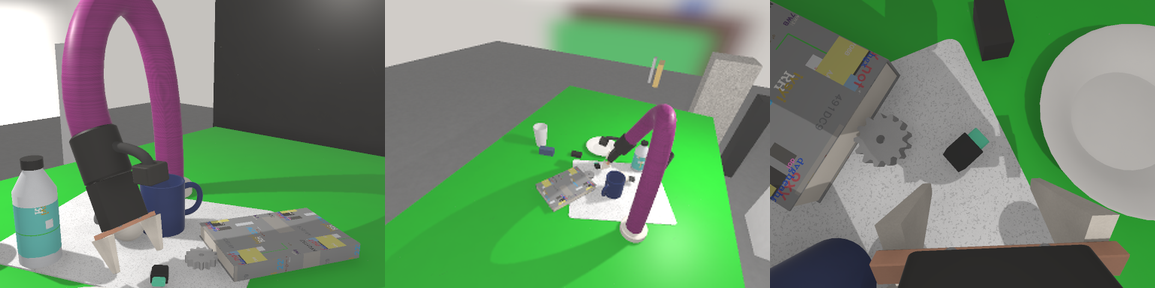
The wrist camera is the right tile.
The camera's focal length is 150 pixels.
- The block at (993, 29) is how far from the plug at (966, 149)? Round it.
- It's about 11 cm.
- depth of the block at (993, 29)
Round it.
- Approximately 13 cm.
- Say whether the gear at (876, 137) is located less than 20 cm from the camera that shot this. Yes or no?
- yes
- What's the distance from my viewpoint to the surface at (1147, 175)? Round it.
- The camera is 12 cm from the surface at (1147, 175).
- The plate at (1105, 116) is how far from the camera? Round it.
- Roughly 13 cm.
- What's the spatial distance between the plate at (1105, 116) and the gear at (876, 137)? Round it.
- Straight line: 20 cm.
